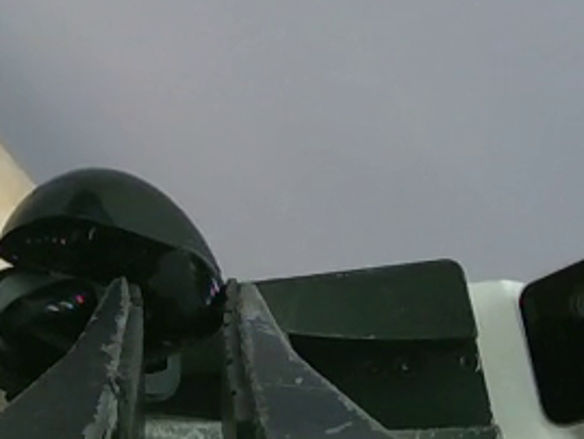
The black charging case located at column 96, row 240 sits 14.6 centimetres from the camera.
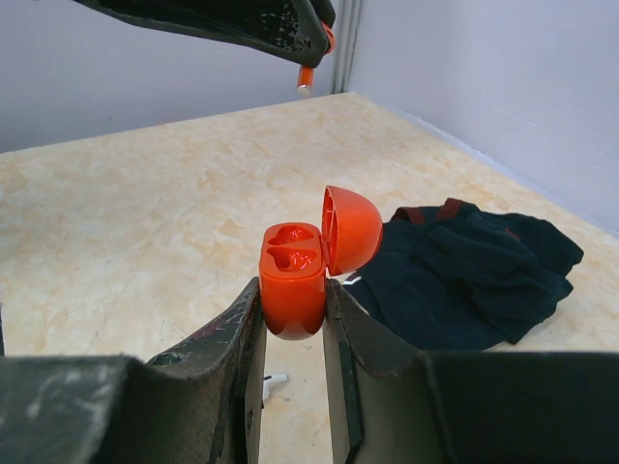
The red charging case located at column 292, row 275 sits 10.8 centimetres from the camera.
